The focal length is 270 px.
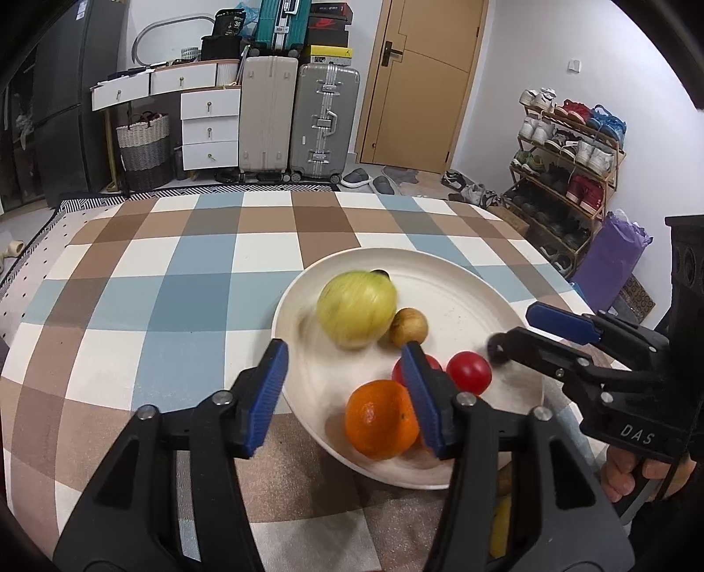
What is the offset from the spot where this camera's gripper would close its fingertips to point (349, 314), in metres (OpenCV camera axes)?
(0.003, -0.009, 0.047)

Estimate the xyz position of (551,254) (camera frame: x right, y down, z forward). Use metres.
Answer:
(1.354, -0.138, 1.384)

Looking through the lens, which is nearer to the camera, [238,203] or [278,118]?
[238,203]

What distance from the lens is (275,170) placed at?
163.4 centimetres

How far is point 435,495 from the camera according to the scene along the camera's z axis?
125 millimetres

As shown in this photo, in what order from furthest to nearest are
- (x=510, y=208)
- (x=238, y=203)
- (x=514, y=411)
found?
(x=510, y=208) > (x=238, y=203) > (x=514, y=411)

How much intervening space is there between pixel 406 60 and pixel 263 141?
60.11 inches

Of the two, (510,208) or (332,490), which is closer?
(332,490)

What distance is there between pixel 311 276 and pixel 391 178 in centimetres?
207.1

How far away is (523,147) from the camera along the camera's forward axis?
1556 mm

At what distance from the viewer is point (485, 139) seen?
2072 millimetres

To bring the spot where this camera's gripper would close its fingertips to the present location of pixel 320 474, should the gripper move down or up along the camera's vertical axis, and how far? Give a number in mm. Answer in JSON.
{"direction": "down", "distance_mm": 86}

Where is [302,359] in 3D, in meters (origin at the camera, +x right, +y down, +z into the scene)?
(-0.031, 0.060, 0.186)

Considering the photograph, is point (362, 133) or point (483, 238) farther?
point (362, 133)

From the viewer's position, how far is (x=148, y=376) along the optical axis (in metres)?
0.153

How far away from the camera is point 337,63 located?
1.351 m

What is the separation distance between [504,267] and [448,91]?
255.4 centimetres

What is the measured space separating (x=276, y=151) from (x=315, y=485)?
175.2 centimetres

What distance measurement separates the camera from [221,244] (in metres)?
0.288

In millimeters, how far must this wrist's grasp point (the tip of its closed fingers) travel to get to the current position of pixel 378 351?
86

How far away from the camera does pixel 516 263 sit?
1.236 ft

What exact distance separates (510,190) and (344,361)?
2.080 m

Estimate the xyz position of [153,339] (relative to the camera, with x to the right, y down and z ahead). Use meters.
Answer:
(-0.157, 0.052, 0.178)

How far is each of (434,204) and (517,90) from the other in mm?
2278

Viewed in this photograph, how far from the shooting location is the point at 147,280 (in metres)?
0.224

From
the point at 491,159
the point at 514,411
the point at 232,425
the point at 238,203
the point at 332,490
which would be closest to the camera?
the point at 232,425

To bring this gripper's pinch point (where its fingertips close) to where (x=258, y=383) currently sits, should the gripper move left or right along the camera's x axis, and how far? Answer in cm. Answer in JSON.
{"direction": "left", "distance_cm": 3.0}
